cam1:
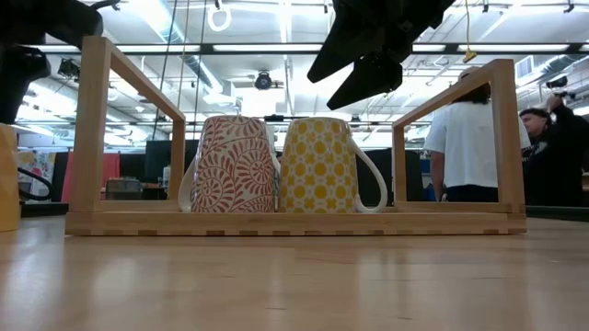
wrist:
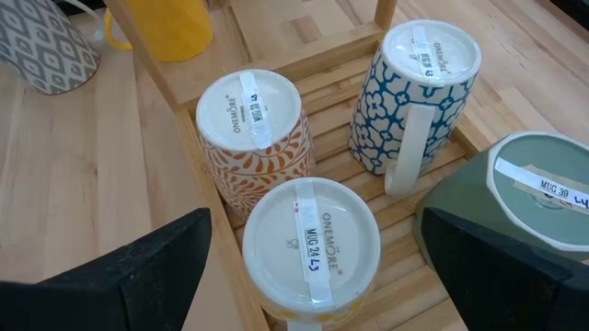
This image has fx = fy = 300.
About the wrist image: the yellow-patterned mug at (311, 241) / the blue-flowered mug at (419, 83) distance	4.8 inches
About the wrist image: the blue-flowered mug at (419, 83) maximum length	5.0 inches
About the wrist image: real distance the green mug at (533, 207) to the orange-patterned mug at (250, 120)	6.3 inches
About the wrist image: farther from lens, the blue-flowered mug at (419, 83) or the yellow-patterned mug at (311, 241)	The blue-flowered mug
